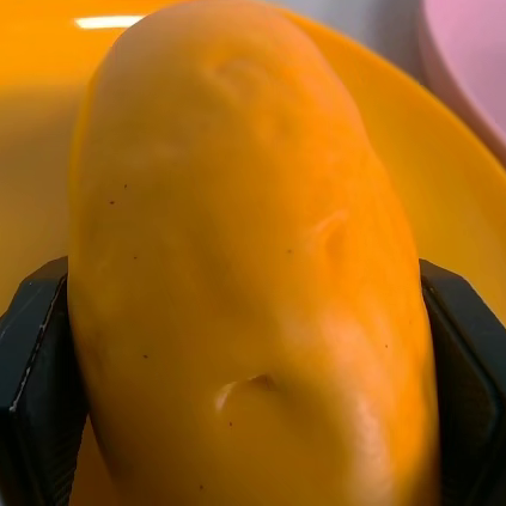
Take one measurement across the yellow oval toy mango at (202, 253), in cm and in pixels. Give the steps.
Actual size ≈ 5.3 cm
Edges: (70, 255), (416, 250)
Apparent size = √((416 − 70)² + (255 − 250)²) = 346 px
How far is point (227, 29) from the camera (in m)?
0.074
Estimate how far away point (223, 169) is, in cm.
6.2
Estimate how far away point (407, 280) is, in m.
0.068
